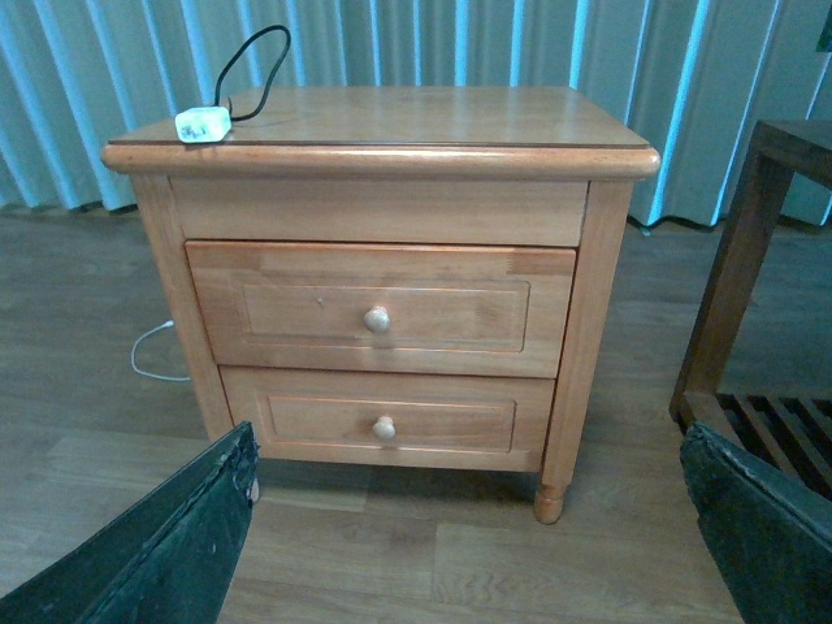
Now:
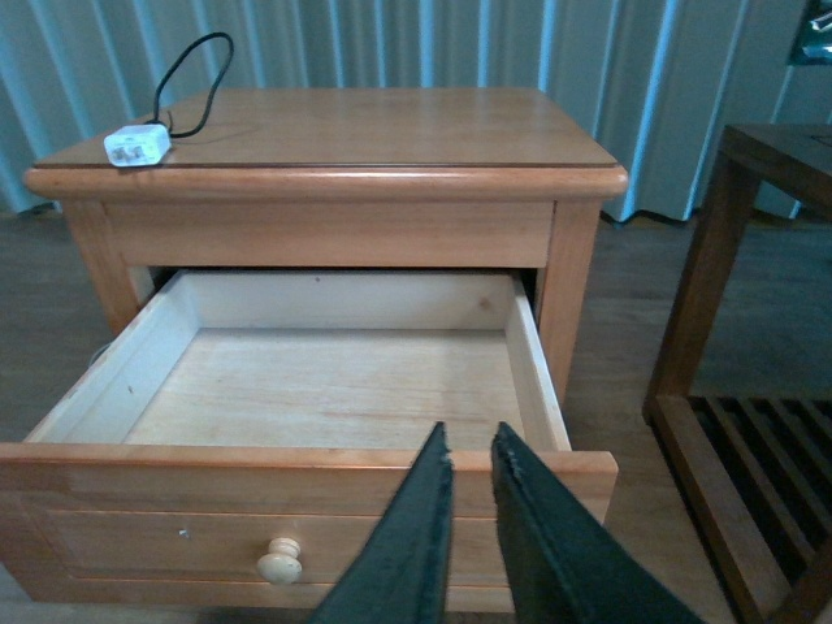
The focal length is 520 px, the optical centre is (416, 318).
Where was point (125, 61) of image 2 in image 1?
[173, 67]
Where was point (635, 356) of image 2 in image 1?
[662, 356]
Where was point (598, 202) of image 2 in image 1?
[630, 182]
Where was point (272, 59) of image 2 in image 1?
[311, 65]
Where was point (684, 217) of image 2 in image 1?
[712, 223]
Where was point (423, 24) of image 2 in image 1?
[457, 32]
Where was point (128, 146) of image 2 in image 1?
[195, 124]
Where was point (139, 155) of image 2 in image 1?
[205, 132]
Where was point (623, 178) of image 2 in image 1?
[655, 159]
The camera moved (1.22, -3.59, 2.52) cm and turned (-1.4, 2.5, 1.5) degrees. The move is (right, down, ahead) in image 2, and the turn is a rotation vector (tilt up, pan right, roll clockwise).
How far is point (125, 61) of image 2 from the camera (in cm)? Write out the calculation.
Same point in image 1: (173, 67)
Lens distortion: small
Without the rotation = (173, 67) rotated by (1.4, -2.5, -1.5) degrees = (135, 52)
Parallax in x = 135 - 125 = 10 px
Pixels from centre = 135 - 416 = -281 px
Depth = (focal length · move right - pixels from centre · move ahead) / parallax = (520 · 1.22 - (-281) · 2.52) / 10 = (634.4 - (-708.12)) / 10 = 1342.52 / 10 = 134.3 cm
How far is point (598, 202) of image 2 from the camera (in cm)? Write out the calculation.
Same point in image 1: (630, 182)
Lens distortion: small
Without the rotation = (630, 182) rotated by (1.4, -2.5, -1.5) degrees = (602, 166)
Parallax in y = 166 - 202 = -36 px
Pixels from centre = 166 - 318 = -152 px
Depth = (focal length · move down - pixels from centre · move ahead) / parallax = (520 · (-3.59) - (-152) · 2.52) / (-36) = (-1866.8 - (-383.04)) / (-36) = -1483.76 / (-36) = 41.2 cm
